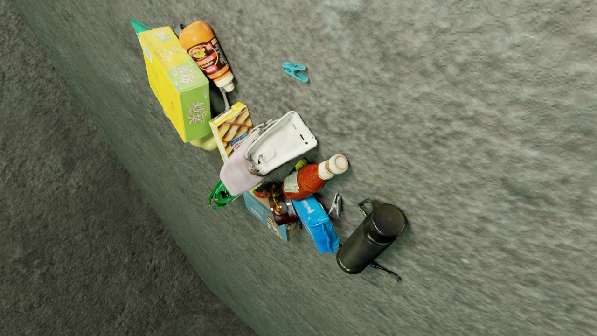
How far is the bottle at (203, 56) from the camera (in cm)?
86.1
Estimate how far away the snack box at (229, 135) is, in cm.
97.1
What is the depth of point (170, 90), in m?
0.905
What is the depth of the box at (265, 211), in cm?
114.1
